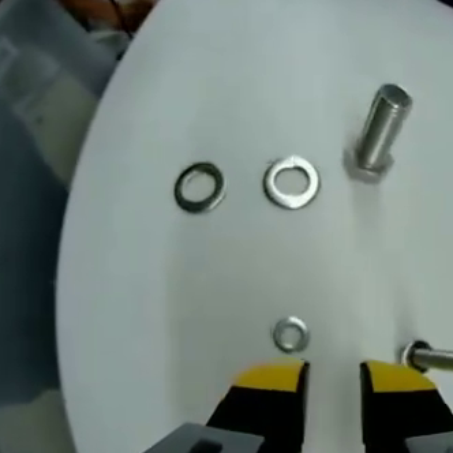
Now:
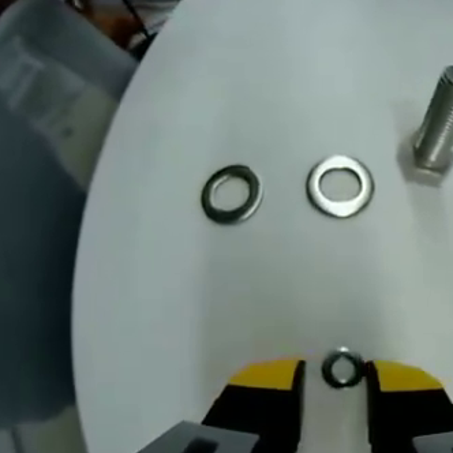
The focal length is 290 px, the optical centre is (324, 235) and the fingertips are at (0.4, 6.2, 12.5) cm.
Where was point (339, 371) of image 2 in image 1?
[286, 338]
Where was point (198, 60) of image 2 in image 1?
[173, 63]
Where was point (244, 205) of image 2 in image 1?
[211, 197]
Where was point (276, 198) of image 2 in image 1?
[237, 191]
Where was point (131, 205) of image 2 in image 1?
[111, 196]
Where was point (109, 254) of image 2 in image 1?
[92, 241]
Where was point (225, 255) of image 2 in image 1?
[194, 242]
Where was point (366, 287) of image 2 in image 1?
[311, 269]
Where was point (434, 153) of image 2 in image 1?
[373, 157]
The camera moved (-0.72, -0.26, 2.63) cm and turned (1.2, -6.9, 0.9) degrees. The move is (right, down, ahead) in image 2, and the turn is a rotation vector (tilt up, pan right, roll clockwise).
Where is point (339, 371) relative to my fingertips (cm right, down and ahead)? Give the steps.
Match in image 1: (286, 338)
Lens distortion: too large to triangulate
Depth by eye ≈ 12.0 cm
Right of the camera ≈ 0.7 cm
Down from the camera ≈ 6.1 cm
From the fingertips = (right, down, depth) − fingertips = (0.7, 6.1, 12.0) − (0.4, 6.2, 12.5) = (0.3, -0.1, -0.5) cm
Is that point where the fingertips would close? yes
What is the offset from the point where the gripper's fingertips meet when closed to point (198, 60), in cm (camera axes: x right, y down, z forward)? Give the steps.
Match in image 1: (173, 63)
Lens distortion: too large to triangulate
Depth by eye ≈ 19.8 cm
Right of the camera ≈ -10.8 cm
Down from the camera ≈ -15.0 cm
From the fingertips = (right, down, depth) − fingertips = (-10.8, -15.0, 19.8) − (0.4, 6.2, 12.5) = (-11.2, -21.2, 7.3) cm
Is that point where the fingertips would close? no
